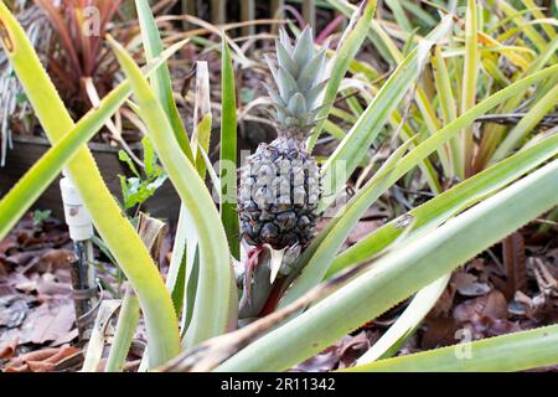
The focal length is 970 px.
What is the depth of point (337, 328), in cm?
89.7
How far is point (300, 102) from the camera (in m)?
1.07
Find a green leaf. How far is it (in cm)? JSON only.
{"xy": [194, 206], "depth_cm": 92.3}
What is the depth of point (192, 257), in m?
1.07
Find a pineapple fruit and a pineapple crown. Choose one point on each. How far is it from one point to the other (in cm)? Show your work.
Pineapple fruit: at (285, 156), depth ≈ 106.5 cm
Pineapple crown: at (298, 83), depth ≈ 107.8 cm
Gap in the image plane ≈ 8.3 cm
Depth gap = 107.8 - 106.5 = 1.3 cm
Distance = √(gap in the image plane² + depth gap²) = √(8.3² + 1.3²) = 8.4 cm
